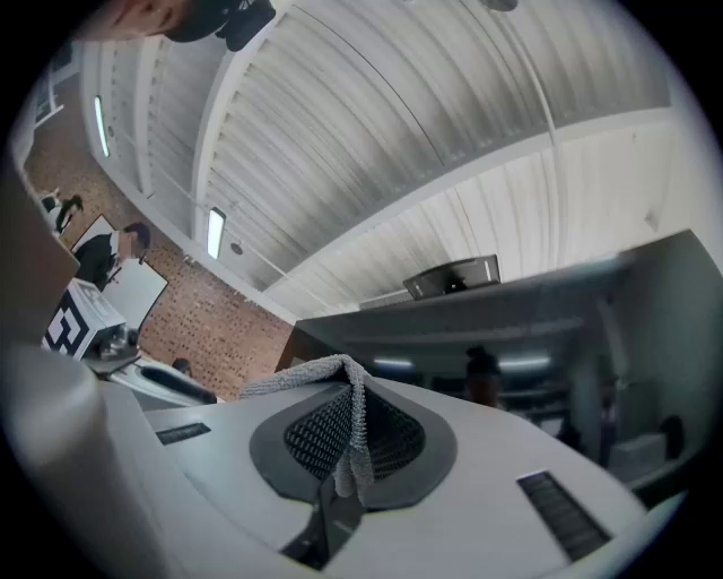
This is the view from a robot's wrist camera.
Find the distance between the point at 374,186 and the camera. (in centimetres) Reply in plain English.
Relative to the camera, the point at 374,186 sits at a depth of 154 centimetres.
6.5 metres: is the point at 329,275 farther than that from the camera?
No.
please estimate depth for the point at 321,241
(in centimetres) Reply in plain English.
The camera sees the point at 321,241 at a depth of 222 centimetres.
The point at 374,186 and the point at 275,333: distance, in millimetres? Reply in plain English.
The actual distance between the point at 374,186 and the point at 275,333 is close to 3674 millimetres.
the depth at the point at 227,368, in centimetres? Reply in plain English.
The point at 227,368 has a depth from the camera of 271 centimetres.
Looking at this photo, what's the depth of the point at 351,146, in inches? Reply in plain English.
The point at 351,146 lies at roughly 51 inches from the camera.
